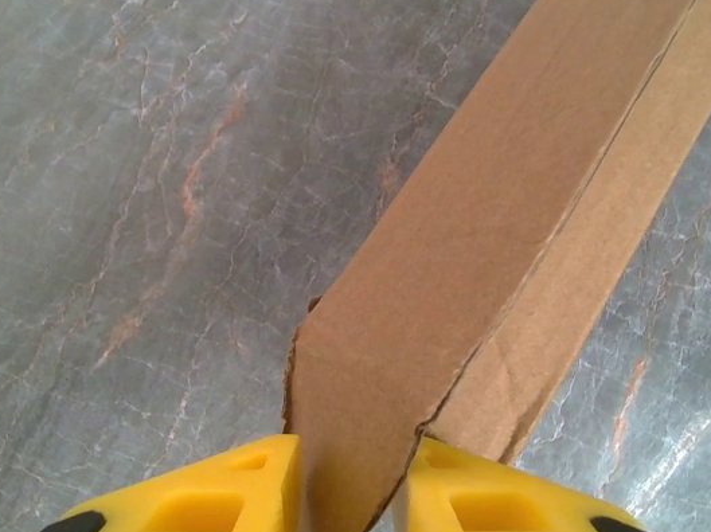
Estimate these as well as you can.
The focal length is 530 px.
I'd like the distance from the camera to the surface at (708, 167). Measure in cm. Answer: That's 31.6 centimeters.
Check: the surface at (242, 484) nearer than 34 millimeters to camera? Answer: nope
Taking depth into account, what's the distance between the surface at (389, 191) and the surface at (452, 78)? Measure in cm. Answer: That's roughly 8.5 centimeters.
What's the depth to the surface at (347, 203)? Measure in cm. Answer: About 29.8 centimeters from the camera.
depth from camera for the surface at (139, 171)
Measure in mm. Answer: 297 millimeters, roughly.
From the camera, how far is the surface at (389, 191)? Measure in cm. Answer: About 30.1 centimeters.
